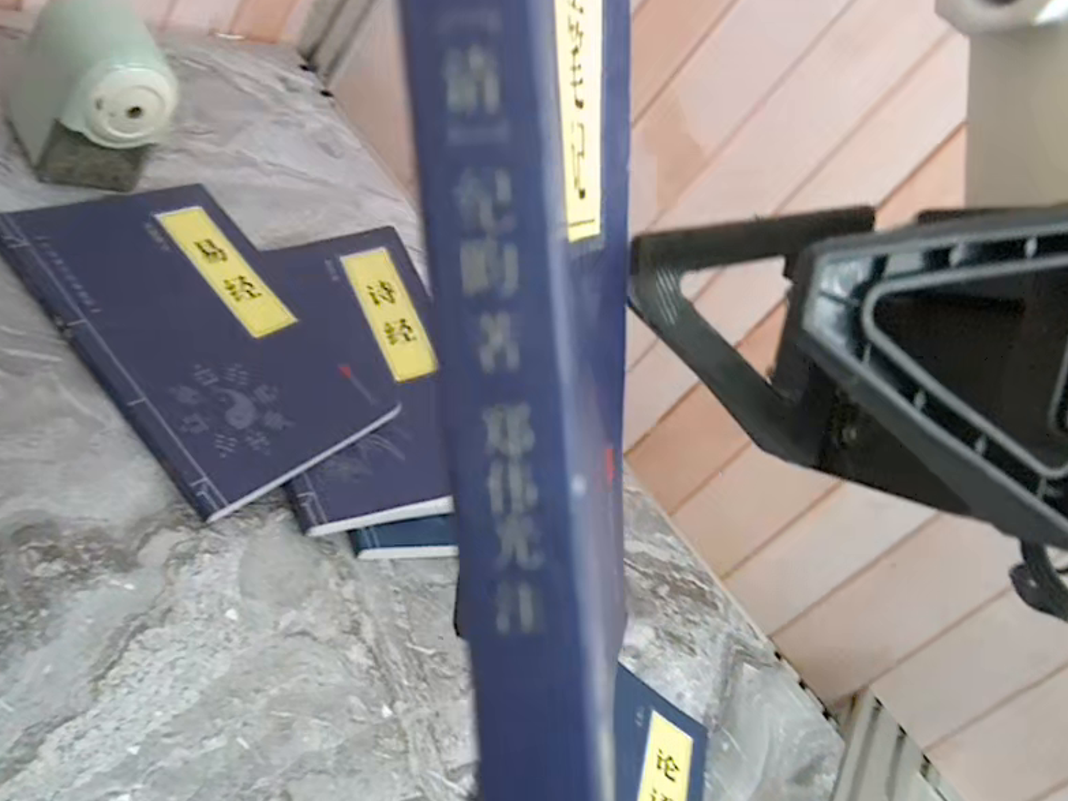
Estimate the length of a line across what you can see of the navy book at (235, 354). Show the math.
Actual size ≈ 17.8 cm
Edge pixels: (118, 198), (315, 461)
Apparent size = √((315 - 118)² + (461 - 198)²) = 329 px
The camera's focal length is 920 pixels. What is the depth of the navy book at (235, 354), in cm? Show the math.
Depth = focal length · actual size / apparent size = 920 · 17.8 / 329 = 49.8 cm
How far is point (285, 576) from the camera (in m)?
0.45
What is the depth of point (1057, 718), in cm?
72.3
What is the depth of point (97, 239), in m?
0.48
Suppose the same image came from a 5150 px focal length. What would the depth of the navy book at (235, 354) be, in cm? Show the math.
Depth = focal length · actual size / apparent size = 5150 · 17.8 / 329 = 278.6 cm
